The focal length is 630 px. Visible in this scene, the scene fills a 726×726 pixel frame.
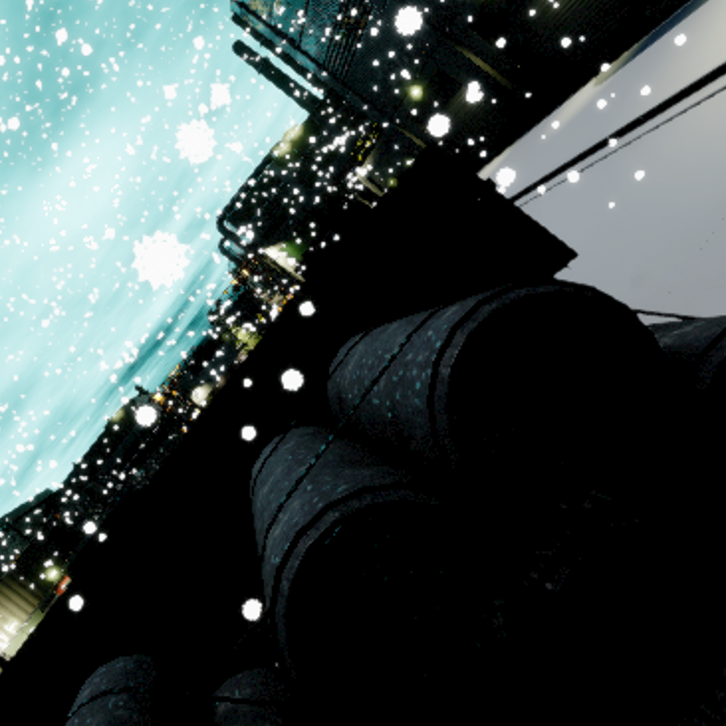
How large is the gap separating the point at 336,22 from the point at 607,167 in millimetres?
17919

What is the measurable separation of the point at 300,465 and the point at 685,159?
10446 millimetres

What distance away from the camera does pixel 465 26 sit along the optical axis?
2321cm

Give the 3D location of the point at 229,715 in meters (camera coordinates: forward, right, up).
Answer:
(3.86, -0.84, -2.14)

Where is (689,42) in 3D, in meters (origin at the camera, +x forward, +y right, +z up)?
(14.77, 6.82, 6.91)

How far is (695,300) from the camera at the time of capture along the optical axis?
797 cm

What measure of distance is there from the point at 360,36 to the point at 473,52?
5.83 meters

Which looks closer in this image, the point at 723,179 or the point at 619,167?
the point at 723,179

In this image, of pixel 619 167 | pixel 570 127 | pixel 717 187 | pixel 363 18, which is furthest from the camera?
pixel 363 18

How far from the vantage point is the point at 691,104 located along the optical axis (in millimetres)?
12554

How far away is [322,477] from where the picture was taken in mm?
2590

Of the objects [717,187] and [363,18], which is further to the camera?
[363,18]

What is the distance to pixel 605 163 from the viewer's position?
14.9 m

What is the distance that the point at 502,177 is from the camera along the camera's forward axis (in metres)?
6.23

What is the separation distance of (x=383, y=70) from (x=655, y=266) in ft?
74.6

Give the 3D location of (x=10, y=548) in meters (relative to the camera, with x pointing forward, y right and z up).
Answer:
(44.27, -26.36, -13.92)

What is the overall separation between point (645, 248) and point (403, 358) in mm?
8504

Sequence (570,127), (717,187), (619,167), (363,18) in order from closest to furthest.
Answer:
1. (717,187)
2. (619,167)
3. (570,127)
4. (363,18)

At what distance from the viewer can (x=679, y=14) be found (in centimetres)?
1747

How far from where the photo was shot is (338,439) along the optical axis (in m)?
3.60

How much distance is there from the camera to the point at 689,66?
44.4 ft

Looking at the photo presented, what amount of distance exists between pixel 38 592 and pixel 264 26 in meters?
32.3
